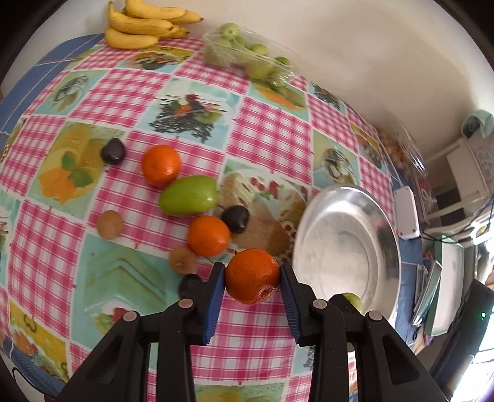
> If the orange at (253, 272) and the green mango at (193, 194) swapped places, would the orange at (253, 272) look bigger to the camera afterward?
no
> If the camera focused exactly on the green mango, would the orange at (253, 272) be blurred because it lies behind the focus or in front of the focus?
in front of the focus
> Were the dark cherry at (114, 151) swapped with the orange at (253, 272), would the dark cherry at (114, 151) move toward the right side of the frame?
yes
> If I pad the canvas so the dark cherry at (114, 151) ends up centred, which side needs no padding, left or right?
right
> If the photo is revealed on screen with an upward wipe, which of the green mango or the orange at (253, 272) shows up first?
the orange
